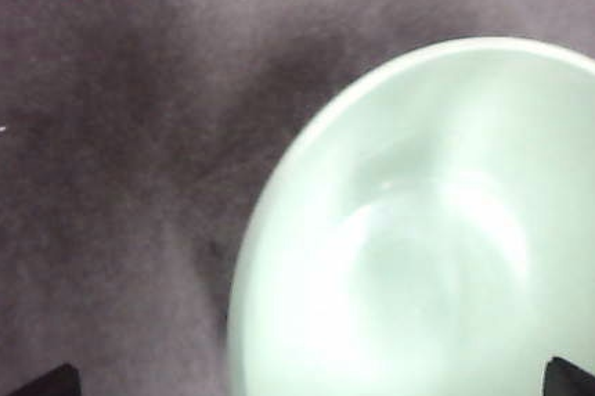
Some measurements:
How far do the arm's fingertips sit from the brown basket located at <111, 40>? No brown basket in view.
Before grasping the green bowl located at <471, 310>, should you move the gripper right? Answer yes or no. Yes.
